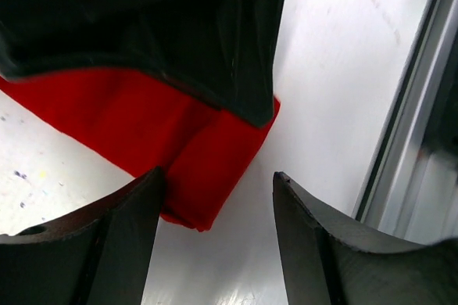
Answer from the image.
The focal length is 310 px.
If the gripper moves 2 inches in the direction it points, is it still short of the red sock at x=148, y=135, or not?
No
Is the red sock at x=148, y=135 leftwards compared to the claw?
Yes
